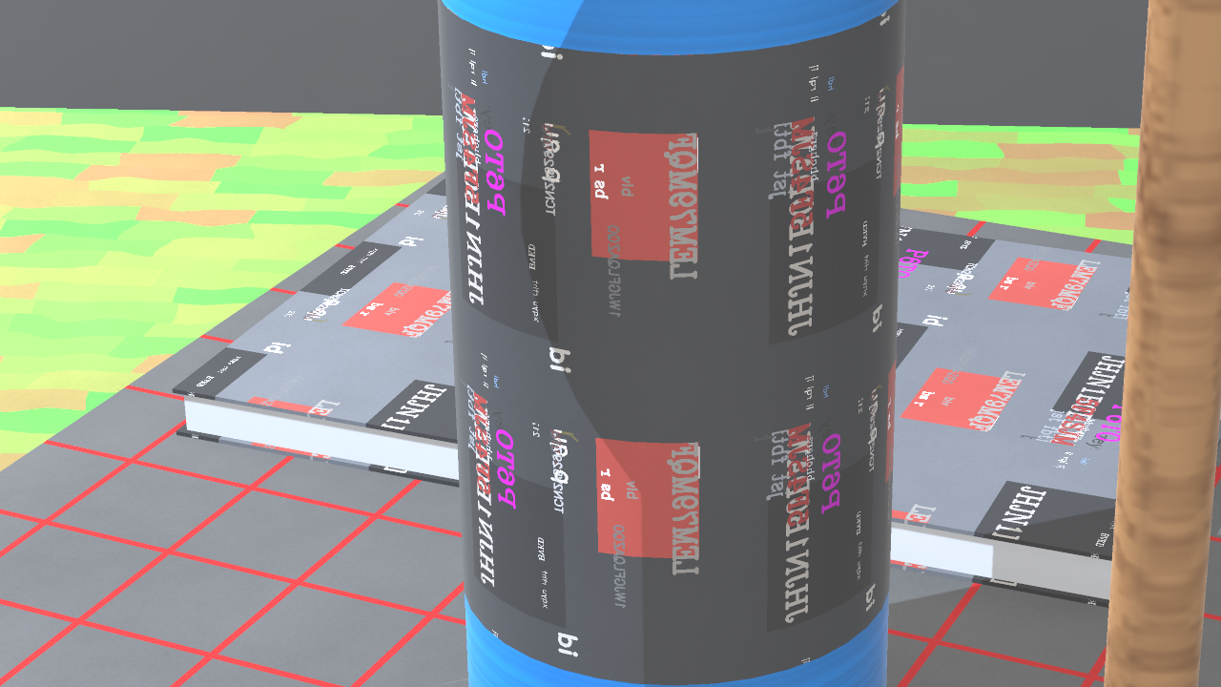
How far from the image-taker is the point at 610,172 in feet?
1.402

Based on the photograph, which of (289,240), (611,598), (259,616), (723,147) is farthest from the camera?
(289,240)

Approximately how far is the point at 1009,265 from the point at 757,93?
0.283 metres

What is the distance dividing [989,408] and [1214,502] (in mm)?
53

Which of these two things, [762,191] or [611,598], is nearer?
[762,191]

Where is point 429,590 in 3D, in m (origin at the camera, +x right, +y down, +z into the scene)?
(-0.037, 0.051, 0.575)

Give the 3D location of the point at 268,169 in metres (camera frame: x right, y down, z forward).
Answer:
(-0.098, -0.050, 0.800)

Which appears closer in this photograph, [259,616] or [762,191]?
[762,191]

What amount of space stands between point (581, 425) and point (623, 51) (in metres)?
0.064

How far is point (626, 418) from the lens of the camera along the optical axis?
44.4 cm

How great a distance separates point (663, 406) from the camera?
442 mm

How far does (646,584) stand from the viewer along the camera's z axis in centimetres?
45.6

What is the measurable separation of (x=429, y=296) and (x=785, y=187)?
0.861 feet

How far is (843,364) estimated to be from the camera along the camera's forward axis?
0.452 meters

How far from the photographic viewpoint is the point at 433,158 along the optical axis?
80.5 centimetres

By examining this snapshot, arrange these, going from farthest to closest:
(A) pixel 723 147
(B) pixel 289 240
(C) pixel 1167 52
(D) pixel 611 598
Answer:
(B) pixel 289 240, (D) pixel 611 598, (A) pixel 723 147, (C) pixel 1167 52

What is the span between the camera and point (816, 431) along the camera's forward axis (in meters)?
0.452

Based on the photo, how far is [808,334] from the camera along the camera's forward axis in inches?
17.48

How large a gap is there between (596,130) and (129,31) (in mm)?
652

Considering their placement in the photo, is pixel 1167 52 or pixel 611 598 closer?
pixel 1167 52

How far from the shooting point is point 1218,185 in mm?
380

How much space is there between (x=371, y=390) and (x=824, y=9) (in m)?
0.237

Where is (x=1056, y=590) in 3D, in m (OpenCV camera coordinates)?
(0.091, 0.050, 0.568)
